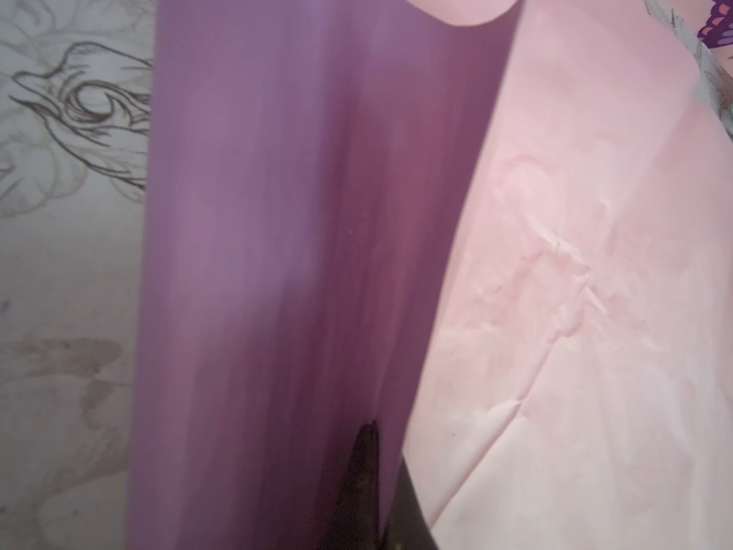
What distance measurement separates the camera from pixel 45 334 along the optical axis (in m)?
0.080

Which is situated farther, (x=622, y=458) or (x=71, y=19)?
(x=622, y=458)

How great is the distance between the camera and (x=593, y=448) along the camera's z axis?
4.95 inches

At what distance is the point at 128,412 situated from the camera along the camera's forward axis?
8.3 centimetres

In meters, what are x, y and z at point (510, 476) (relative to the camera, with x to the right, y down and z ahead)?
(0.053, 0.069, 0.113)

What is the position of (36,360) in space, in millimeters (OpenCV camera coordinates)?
(-80, 19, 78)

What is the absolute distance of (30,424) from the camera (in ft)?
0.249

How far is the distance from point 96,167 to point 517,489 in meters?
0.168

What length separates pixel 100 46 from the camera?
0.094 m

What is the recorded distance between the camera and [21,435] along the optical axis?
75mm

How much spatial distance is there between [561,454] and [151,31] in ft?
0.665

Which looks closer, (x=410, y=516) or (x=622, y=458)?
(x=410, y=516)

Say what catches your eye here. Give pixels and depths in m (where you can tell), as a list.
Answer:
- lilac sheet (264, 238)
- pink paper (596, 285): 0.139 m

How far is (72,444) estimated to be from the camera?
0.256 ft

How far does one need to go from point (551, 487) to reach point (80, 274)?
16.7cm

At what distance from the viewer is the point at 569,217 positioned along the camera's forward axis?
0.134 metres

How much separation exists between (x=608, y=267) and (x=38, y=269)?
20.9 centimetres
